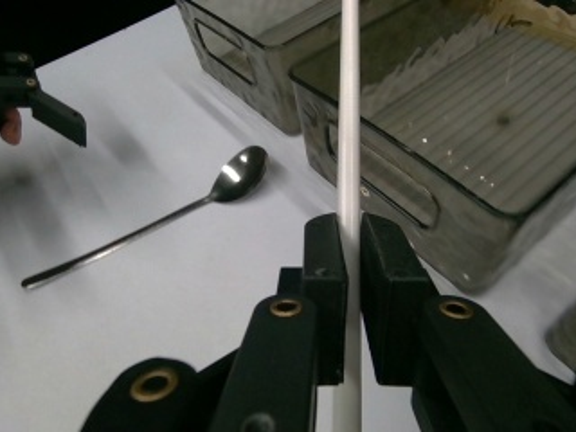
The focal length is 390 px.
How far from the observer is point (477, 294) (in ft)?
0.680

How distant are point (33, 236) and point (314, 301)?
29.5 cm

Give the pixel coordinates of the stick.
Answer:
[346, 117]

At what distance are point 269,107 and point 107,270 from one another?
6.52 inches

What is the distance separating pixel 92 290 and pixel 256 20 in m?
0.296

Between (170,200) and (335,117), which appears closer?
(335,117)

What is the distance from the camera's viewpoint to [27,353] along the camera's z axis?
9.44 inches

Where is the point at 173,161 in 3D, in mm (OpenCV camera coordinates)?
(-91, -44, 318)

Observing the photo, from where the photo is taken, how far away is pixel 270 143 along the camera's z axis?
0.309 metres

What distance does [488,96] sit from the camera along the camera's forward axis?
0.295 m

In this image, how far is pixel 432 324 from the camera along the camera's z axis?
0.204ft

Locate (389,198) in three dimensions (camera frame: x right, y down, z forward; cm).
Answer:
(5.7, -1.0, 21.7)

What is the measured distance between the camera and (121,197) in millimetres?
304

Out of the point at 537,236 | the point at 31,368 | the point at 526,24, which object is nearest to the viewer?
the point at 537,236

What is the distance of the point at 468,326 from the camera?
61 mm

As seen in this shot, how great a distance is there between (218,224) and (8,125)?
0.155m

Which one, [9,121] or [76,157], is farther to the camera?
[76,157]

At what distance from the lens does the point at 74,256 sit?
0.913 feet
